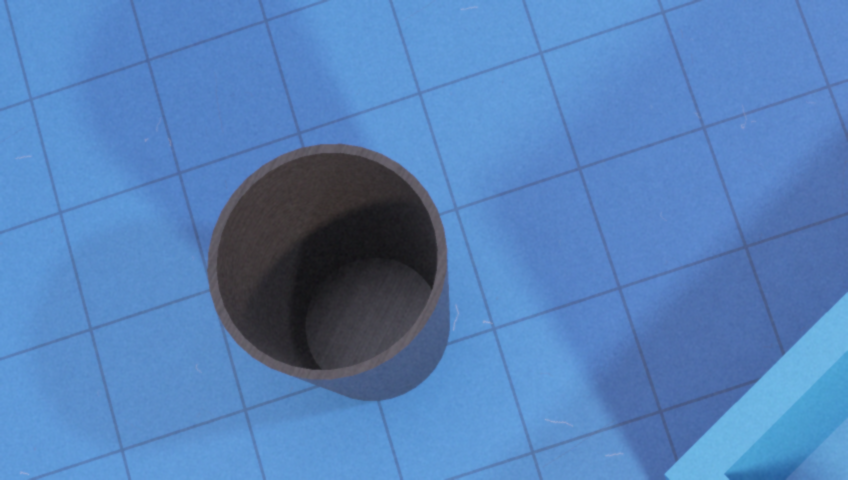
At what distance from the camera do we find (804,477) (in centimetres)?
77.9

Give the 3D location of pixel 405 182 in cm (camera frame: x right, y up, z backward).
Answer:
(-0.6, 1.8, -73.6)

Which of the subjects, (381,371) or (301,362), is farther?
(301,362)

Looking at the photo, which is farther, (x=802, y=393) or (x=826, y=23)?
(x=826, y=23)

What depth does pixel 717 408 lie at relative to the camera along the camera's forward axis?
2.601 ft

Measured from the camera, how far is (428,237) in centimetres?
75.8

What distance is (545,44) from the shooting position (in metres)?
0.836

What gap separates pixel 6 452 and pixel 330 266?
0.433 feet

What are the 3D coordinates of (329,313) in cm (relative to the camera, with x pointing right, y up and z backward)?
(-3.3, -2.6, -81.7)

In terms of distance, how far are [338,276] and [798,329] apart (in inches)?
6.29

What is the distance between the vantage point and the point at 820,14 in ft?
2.704

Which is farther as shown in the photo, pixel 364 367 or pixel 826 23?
pixel 826 23

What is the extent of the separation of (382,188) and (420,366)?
0.205 feet

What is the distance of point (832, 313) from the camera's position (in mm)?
674

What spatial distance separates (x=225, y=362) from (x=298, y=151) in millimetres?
111

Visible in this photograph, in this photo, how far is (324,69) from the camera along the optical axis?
84.6 cm

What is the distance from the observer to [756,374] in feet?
2.605
